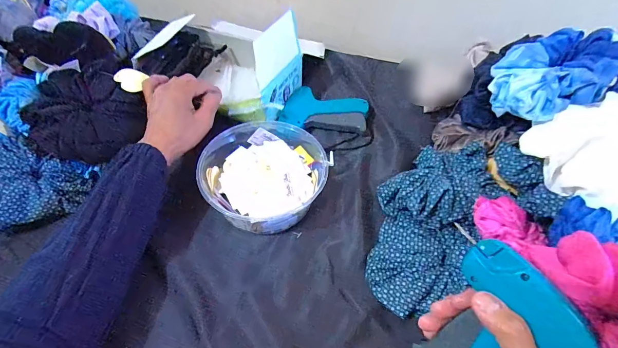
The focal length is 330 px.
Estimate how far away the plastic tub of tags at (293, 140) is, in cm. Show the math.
Edges: (196, 177), (327, 177)
True span ≈ 15.6 cm
Span in the image = 327 - 196 = 131 px
Depth = focal length · true span / span in the image = 330 · 15.6 / 131 = 39.3 cm
